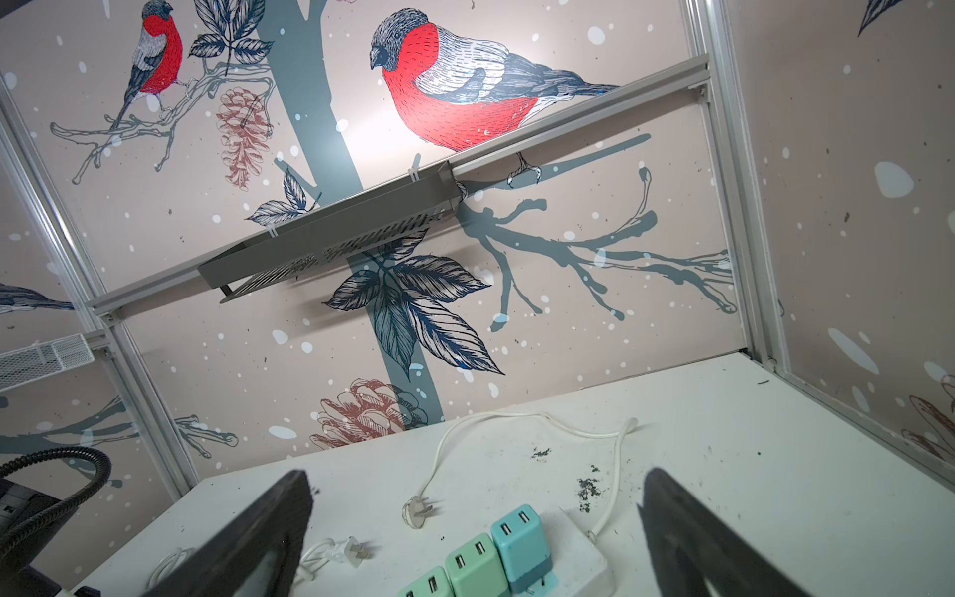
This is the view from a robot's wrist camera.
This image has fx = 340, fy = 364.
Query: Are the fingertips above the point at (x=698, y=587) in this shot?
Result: yes
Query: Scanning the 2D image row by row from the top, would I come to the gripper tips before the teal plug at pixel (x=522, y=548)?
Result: yes
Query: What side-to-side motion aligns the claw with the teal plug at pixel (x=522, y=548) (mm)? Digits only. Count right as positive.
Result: 40
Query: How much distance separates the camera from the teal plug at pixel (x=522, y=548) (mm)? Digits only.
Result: 275
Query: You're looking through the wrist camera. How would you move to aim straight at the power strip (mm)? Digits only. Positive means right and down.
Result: 90, 233
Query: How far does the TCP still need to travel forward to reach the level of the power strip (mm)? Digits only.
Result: 87
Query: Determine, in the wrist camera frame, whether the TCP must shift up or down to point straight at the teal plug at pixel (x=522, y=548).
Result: down
